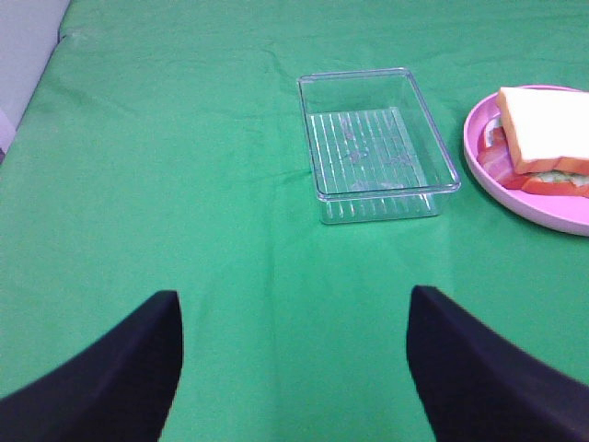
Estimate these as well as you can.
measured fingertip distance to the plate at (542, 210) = 378 mm
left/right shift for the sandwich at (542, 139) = 247 mm right
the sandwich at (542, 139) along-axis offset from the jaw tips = 332 mm
